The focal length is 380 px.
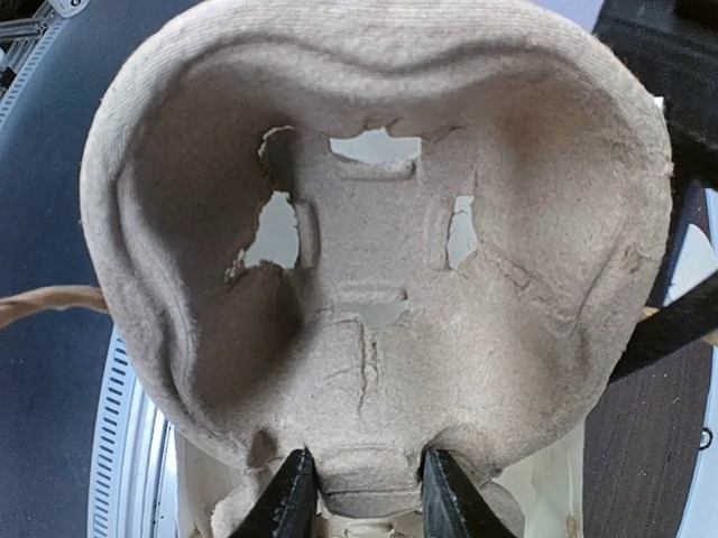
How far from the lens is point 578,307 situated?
68 mm

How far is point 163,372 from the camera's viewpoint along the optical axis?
2.57 inches

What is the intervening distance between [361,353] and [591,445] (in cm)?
44.0

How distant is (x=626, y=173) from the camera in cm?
5.4

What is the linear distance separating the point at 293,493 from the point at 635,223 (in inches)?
3.33

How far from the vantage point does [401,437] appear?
0.274 feet

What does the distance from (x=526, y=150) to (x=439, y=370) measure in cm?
5.7

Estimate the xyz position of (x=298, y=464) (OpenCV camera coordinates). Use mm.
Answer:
(-16, 47, 81)

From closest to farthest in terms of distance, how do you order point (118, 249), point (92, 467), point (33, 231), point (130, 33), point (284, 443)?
1. point (118, 249)
2. point (284, 443)
3. point (92, 467)
4. point (33, 231)
5. point (130, 33)

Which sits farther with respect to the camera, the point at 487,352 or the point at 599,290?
the point at 487,352

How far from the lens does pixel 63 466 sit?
29.2 cm

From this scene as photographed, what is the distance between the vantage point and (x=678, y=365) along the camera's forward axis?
41.1cm

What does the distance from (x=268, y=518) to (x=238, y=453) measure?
0.023 m

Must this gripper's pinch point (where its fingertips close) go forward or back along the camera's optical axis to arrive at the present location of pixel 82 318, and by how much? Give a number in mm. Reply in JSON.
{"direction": "forward", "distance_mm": 240}

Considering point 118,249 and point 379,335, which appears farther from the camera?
point 379,335

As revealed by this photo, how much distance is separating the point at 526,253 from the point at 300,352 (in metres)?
0.063

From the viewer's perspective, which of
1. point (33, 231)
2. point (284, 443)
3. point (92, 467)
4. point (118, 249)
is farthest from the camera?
point (33, 231)

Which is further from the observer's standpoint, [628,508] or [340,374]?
[628,508]

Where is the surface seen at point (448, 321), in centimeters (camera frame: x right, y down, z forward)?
(2.3, 1.5, 10.1)

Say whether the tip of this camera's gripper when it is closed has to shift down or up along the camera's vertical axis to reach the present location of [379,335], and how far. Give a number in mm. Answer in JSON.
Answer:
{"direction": "up", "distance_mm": 36}

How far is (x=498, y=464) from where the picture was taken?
0.270 ft

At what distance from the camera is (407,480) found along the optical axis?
8.2 cm

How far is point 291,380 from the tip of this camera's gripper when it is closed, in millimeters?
32

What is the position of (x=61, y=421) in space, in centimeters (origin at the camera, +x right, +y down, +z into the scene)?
(-33.7, 17.3, 30.4)

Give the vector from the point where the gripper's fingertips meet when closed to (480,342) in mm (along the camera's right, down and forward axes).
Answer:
(28, -35, 0)

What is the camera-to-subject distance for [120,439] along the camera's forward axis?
31.3 cm

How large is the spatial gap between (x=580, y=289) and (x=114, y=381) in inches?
16.30
